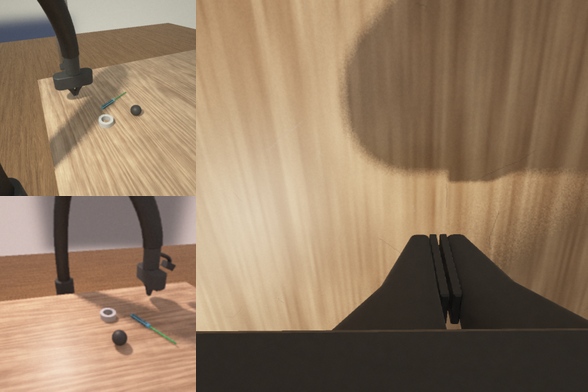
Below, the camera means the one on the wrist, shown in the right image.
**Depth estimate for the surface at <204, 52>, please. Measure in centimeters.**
About 11.0 cm.

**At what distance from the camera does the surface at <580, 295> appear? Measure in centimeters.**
Estimated at 15.6 cm.

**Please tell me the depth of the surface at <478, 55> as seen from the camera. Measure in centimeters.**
It's roughly 11.1 cm from the lens.

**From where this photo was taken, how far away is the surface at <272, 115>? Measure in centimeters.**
Maybe 11.8 cm.

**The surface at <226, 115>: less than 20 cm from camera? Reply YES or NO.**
YES.

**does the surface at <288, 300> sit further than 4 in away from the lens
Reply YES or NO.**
YES.

